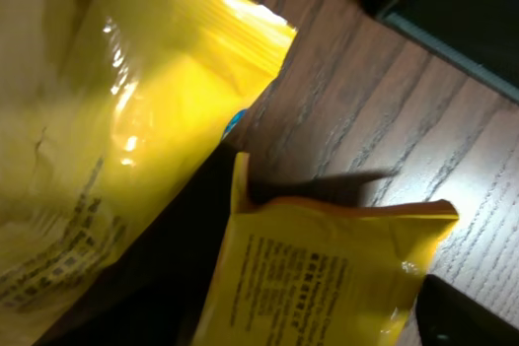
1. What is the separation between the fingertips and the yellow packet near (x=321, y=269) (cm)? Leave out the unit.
2.7
